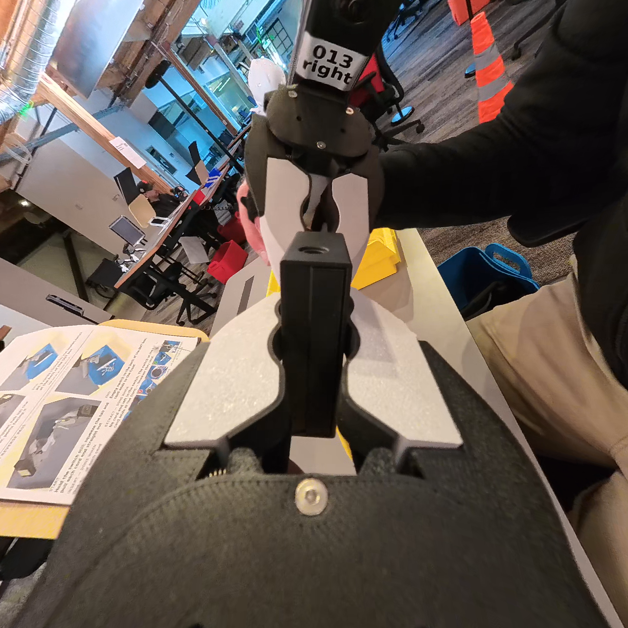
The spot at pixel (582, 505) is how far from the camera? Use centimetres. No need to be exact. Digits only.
29
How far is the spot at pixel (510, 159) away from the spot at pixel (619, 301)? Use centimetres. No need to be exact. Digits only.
18
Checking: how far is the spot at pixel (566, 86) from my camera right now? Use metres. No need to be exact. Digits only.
0.24
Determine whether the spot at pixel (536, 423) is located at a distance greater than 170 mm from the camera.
yes
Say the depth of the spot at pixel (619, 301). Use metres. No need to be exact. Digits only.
0.24
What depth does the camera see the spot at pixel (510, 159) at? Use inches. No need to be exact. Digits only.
11
